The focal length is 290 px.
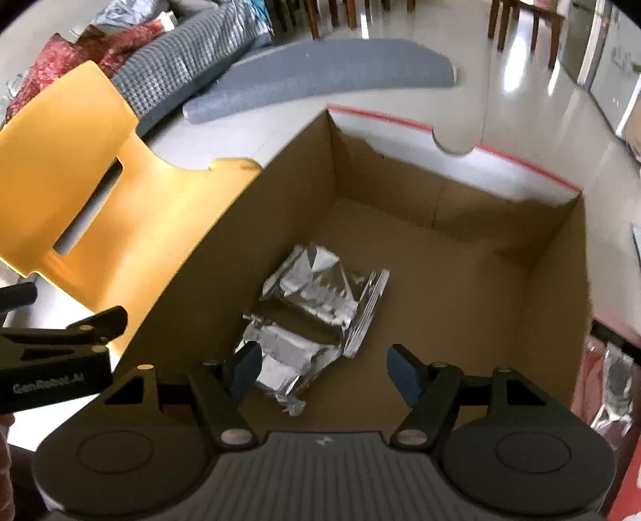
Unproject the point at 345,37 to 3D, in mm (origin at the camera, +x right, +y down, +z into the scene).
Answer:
(125, -1361, 1283)

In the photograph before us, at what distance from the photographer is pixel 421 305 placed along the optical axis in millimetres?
258

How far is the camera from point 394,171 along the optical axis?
25.9 centimetres

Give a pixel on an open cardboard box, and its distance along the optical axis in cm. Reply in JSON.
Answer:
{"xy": [461, 209], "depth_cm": 25.2}

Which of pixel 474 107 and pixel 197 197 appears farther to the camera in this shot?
pixel 474 107

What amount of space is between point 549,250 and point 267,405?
0.285 m

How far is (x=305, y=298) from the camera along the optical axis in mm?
249

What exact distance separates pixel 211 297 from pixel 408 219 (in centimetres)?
20.9

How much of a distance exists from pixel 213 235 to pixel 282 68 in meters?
1.083

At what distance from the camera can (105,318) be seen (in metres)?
0.135

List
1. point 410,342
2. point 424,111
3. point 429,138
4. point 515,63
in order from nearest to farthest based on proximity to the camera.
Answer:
point 429,138 < point 410,342 < point 424,111 < point 515,63

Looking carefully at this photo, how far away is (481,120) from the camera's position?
79.4 centimetres

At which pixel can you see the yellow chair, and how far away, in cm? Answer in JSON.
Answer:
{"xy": [100, 209], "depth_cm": 35.9}

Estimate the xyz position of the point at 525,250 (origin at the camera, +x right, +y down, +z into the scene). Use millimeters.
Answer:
(197, -27, 243)

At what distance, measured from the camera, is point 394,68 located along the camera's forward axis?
0.837 meters

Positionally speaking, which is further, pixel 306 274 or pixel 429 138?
pixel 306 274

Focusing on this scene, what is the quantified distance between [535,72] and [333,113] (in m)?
1.707

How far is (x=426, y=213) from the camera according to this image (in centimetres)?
28.1

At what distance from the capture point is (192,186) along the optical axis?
388 millimetres
